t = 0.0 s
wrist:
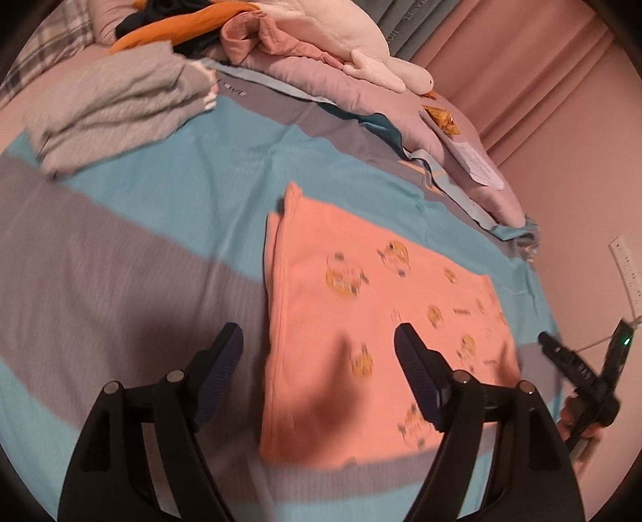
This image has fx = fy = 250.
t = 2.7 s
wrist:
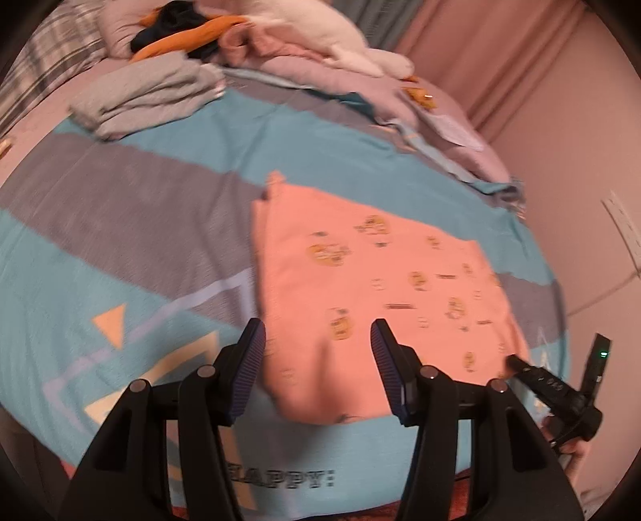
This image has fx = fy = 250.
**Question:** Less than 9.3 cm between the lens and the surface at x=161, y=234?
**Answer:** No.

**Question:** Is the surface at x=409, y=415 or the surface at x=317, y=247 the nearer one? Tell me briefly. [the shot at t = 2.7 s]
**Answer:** Closer: the surface at x=409, y=415

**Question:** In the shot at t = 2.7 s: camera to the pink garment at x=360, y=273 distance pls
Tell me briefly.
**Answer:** Estimated at 24.2 cm.

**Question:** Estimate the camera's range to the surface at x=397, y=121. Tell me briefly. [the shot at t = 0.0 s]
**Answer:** 43.2 cm, roughly.

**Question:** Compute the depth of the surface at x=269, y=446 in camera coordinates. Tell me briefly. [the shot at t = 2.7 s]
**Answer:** Approximately 13.7 cm.

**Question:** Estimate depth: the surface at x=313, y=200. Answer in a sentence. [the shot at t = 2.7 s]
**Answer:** It's about 26.7 cm away.

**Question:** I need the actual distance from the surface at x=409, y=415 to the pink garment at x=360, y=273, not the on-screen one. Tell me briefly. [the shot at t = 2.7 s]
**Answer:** 18.3 cm

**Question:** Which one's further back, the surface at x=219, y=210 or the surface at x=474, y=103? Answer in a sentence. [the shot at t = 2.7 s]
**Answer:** It's the surface at x=474, y=103.

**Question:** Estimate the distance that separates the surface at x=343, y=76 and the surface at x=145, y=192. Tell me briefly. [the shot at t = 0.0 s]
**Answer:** Roughly 46.4 cm.

